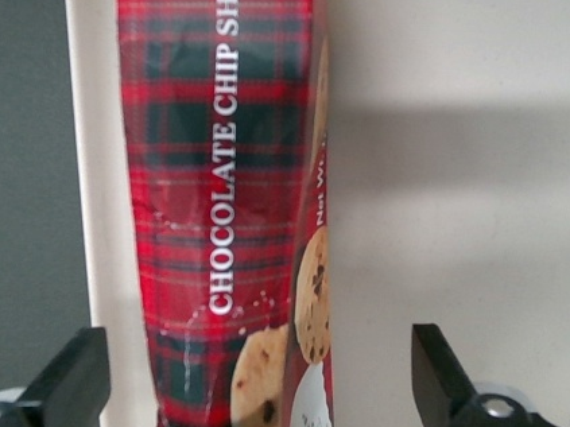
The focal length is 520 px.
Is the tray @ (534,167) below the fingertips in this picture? No
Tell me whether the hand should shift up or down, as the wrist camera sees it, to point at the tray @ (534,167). Up
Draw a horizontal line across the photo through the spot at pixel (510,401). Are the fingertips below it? No
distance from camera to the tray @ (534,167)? 7.4 inches
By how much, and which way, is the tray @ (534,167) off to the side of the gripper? Right by 3.9 inches
